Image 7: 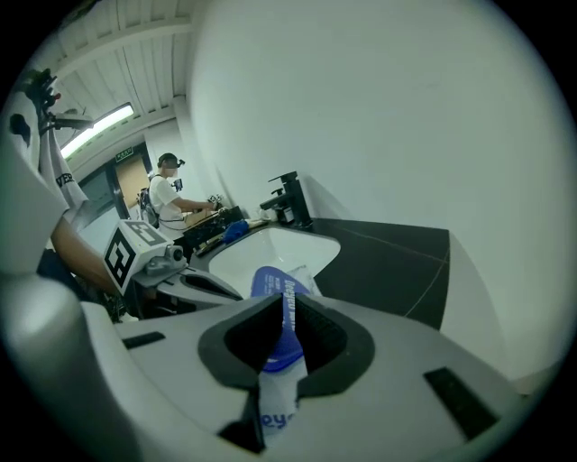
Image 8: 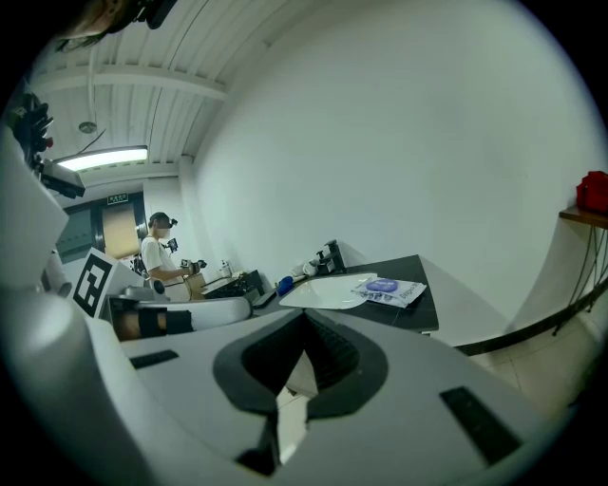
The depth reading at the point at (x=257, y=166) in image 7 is 64.4 cm.
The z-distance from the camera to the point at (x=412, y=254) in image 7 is 18.0 cm.
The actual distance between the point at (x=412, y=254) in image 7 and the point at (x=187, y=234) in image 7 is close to 127.1 cm.
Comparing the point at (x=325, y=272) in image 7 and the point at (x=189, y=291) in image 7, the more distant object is the point at (x=325, y=272) in image 7.
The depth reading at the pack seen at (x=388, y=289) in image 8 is 37.1 cm.
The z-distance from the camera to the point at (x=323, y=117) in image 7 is 28.7 cm.
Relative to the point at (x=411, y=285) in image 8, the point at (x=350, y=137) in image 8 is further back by 29.0 cm.
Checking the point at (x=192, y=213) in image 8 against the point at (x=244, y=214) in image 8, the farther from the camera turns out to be the point at (x=192, y=213) in image 8.
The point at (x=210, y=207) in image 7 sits 134.7 cm from the camera.
